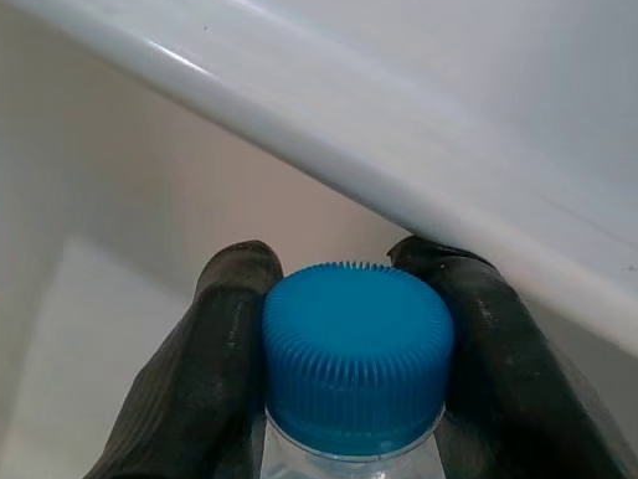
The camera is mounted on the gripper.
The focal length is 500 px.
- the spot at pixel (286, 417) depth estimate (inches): 3
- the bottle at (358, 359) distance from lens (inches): 3
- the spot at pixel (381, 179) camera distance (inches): 3
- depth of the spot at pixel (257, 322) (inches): 3
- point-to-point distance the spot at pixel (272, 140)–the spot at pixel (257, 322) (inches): 1
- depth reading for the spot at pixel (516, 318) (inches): 3
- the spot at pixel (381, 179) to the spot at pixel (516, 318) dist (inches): 1
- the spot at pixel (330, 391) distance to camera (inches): 3
